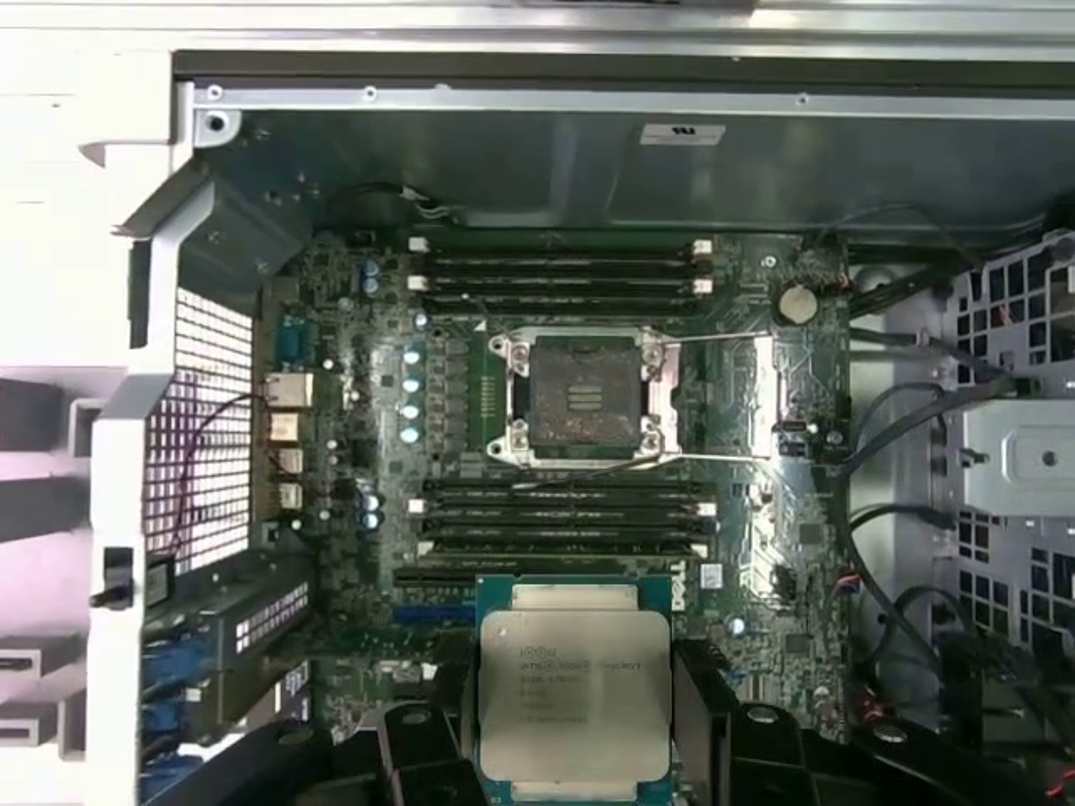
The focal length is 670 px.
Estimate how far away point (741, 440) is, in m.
0.357
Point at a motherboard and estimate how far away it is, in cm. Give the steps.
Position in the image: (524, 403)
Edge pixels: (272, 480), (813, 482)
Apparent size = √((813 − 272)² + (482 − 480)²) = 541 px
True size ≈ 28.6 cm
Distance = focal length × true size ÷ apparent size = 670 × 28.6 ÷ 541 = 35.4 cm
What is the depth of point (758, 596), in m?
0.354
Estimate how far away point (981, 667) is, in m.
0.283
